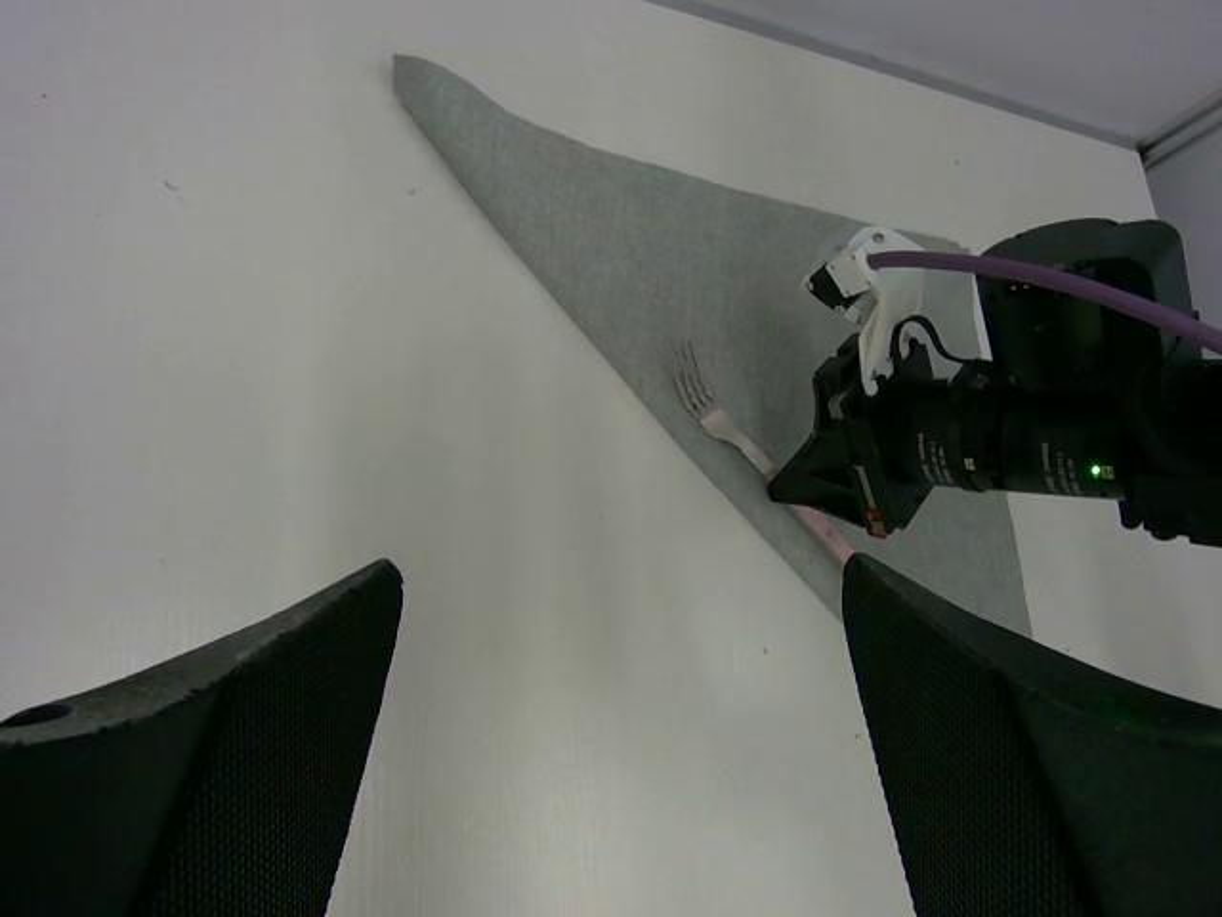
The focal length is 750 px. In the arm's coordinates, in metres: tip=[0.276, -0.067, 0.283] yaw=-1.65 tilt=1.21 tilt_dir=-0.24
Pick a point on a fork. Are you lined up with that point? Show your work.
Fork: pixel (697, 400)
Spot straight below the gripper: (417, 643)
Offset right in the image: about 0.170 m
Offset up in the image: about 0.160 m
Image right, in the arm's axes = (cos(yaw), sin(yaw)) = (cos(-1.65), sin(-1.65)) = (-0.079, -0.997)
Image up, in the arm's axes = (-sin(yaw), cos(yaw)) = (0.997, -0.079)
Move = offset right * image right + offset up * image up = 0.170 * (-0.079, -0.997) + 0.160 * (0.997, -0.079) = (0.146, -0.182) m
Target = tip + move = (0.276, -0.067) + (0.146, -0.182) = (0.422, -0.249) m
Distance to move = sqrt(0.146^2 + (-0.182)^2) = 0.233 m
Lined up (within 0.02 m)? 0.233 >= 0.02, so no
